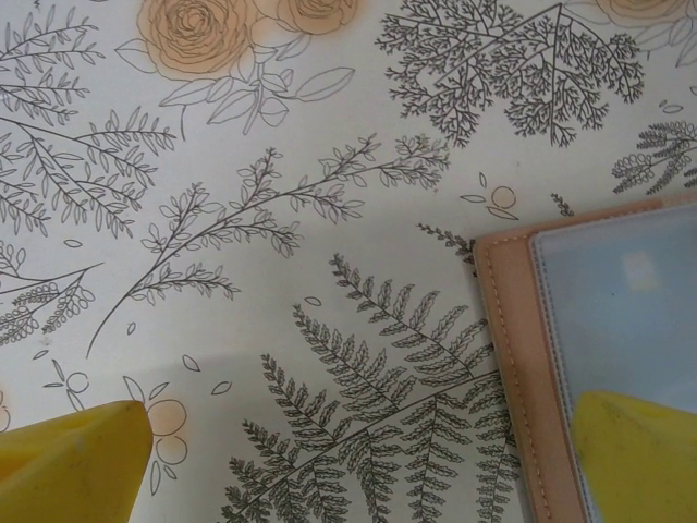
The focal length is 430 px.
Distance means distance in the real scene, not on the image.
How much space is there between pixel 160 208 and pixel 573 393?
139 millimetres

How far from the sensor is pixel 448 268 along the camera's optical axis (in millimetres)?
132

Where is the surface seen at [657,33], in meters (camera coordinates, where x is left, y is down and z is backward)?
(-0.099, -0.074, -0.137)

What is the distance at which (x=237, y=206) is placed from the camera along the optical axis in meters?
0.136

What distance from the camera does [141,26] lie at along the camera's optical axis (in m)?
0.141

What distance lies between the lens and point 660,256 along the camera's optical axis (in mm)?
123

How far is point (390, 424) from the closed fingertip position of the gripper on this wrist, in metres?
0.040

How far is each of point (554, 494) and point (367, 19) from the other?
160 millimetres

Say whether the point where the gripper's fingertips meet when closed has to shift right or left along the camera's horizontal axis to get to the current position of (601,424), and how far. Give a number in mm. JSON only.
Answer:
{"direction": "right", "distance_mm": 48}

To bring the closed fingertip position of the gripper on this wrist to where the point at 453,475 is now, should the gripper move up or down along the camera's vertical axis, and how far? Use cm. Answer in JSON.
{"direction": "down", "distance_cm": 3.0}

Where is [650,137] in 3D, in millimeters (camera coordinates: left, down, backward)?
(-95, -40, -134)

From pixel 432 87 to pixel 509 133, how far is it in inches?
1.13

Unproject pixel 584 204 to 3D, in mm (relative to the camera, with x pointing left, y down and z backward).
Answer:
(-73, -18, -133)

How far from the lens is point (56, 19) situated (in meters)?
0.142

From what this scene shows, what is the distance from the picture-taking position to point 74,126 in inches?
5.47

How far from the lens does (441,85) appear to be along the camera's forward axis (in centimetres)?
13.7

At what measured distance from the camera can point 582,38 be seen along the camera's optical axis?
137 millimetres

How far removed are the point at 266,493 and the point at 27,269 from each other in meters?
0.104

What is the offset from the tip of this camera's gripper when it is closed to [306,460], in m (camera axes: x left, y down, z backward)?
(0.016, 0.026, -0.035)

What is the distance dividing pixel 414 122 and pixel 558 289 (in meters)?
0.068

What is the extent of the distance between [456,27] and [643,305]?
10.4cm

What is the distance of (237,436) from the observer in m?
0.130
